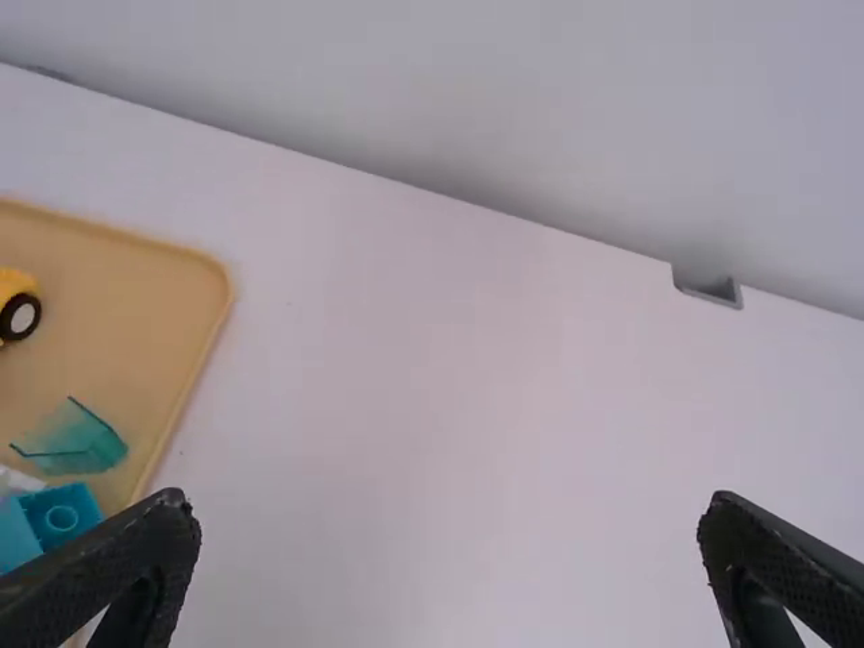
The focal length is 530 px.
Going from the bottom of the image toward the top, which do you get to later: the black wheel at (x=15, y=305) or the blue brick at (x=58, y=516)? the black wheel
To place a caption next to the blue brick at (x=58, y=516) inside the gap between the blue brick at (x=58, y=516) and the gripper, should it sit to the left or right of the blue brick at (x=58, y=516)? right
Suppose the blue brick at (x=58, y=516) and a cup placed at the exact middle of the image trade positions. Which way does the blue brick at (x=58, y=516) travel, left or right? right
